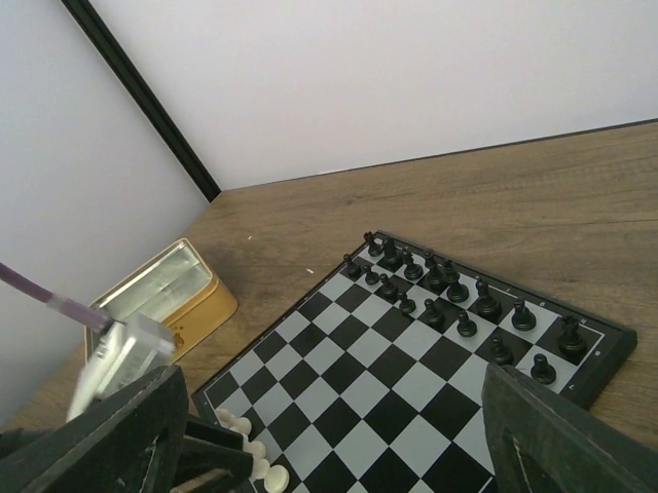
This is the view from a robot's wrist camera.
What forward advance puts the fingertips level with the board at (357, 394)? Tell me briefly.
It's 17.7cm.

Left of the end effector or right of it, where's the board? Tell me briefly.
Hmm, right.

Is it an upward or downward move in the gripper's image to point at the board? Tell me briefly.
Head down to aim at the board.

